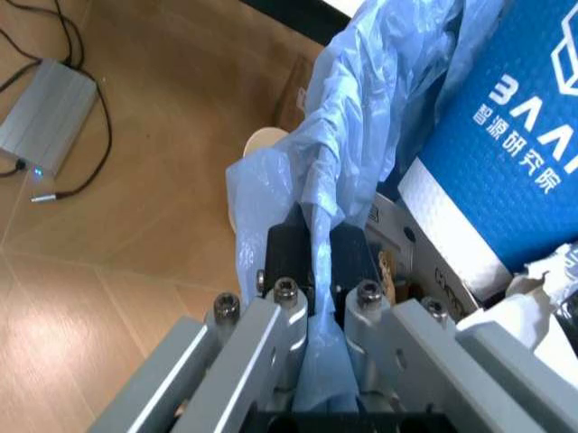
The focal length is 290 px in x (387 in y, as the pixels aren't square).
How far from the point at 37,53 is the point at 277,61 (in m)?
0.840

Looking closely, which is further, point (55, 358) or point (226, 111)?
point (226, 111)

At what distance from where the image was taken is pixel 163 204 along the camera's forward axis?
35.87 inches

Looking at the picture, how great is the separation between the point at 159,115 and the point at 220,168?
0.240 metres

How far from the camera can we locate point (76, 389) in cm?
69.8

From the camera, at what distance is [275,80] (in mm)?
1265

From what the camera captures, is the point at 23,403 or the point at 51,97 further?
the point at 51,97

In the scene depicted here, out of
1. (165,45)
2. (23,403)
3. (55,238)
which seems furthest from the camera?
(165,45)

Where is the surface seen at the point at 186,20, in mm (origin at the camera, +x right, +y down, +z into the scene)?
(-396, -580, 1146)

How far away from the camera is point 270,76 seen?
4.129 ft

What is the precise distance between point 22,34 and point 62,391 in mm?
778

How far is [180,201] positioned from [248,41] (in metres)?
0.645

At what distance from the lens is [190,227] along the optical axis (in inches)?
36.46

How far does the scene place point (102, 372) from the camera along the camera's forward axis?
2.391 ft

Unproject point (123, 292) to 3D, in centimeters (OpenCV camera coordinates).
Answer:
(-44.8, 15.4, 79.8)

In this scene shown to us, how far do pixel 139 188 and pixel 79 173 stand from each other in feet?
0.518

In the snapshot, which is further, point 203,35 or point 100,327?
point 203,35

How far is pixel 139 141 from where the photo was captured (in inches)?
36.67

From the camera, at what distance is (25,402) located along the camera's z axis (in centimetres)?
65.4

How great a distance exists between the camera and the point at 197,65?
111.0 centimetres

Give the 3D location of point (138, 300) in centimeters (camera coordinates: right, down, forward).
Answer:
(-41.0, 17.2, 80.7)

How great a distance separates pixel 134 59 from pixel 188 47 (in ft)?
0.666

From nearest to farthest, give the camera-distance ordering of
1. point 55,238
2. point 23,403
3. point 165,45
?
point 23,403, point 55,238, point 165,45
